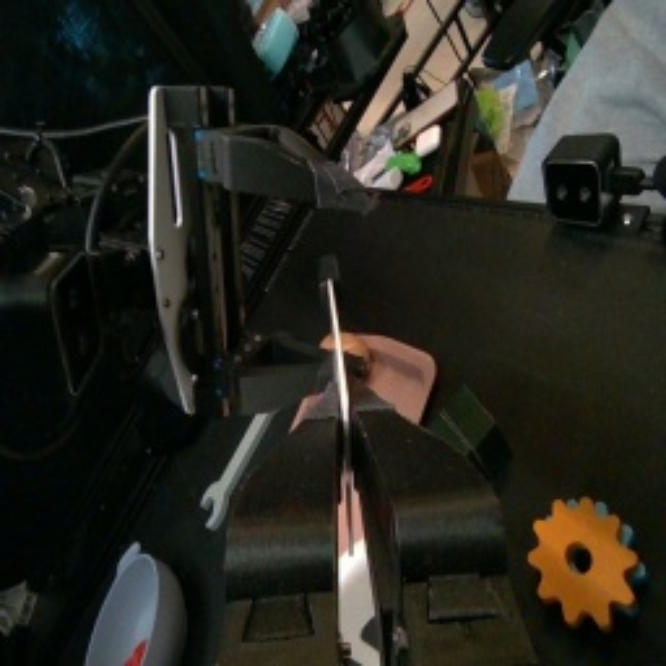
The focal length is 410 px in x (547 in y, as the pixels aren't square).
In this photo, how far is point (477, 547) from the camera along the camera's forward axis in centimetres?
7.1

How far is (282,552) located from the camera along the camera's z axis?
0.070m

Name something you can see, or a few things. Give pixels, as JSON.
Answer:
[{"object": "blade", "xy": [334, 339]}]

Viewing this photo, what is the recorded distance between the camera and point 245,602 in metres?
0.069

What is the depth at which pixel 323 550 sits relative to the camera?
70mm
